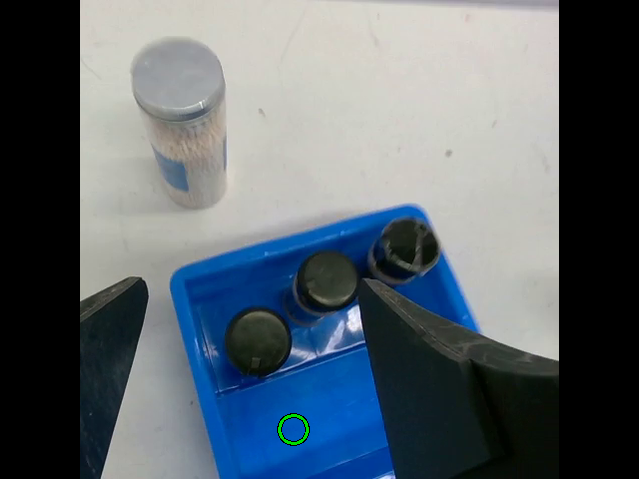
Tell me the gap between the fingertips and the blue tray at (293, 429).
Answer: 21.8cm away.
